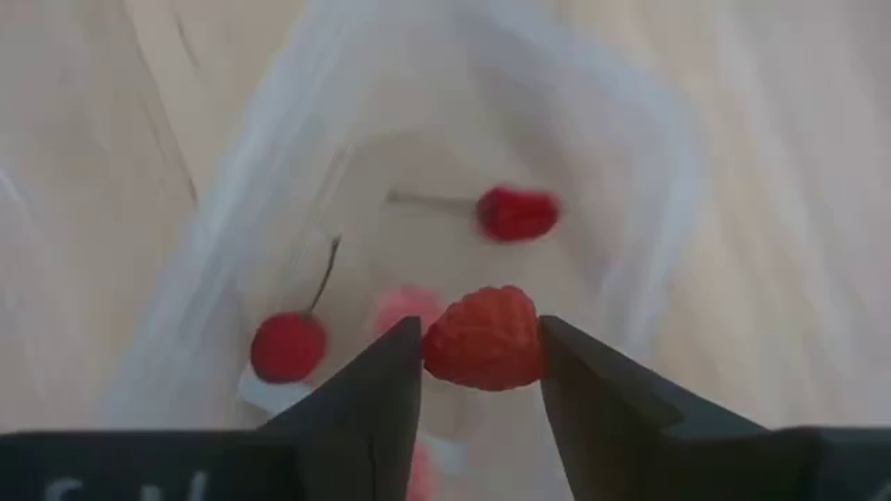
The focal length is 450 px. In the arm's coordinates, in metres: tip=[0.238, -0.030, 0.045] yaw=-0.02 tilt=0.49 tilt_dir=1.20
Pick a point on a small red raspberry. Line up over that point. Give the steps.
Small red raspberry: pixel (483, 336)
Where the gripper would land: (485, 330)
Offset right in the image: about -0.005 m
Offset up in the image: about 0.000 m
Image right, in the arm's axes = (cos(yaw), sin(yaw)) = (cos(-0.02), sin(-0.02)) = (1.000, -0.020)
Image up, in the arm's axes = (-sin(yaw), cos(yaw)) = (0.020, 1.000)
Move = offset right * image right + offset up * image up = -0.005 * (1.000, -0.020) + 0.000 * (0.020, 1.000) = (-0.005, 0.000) m
Goal = tip + move = (0.238, -0.030) + (-0.005, 0.000) = (0.233, -0.030) m
Length of the move = sqrt((-0.005)^2 + 0.000^2) = 0.005 m
Lined up before moving (within 0.02 m)? 0.005 < 0.02, so yes
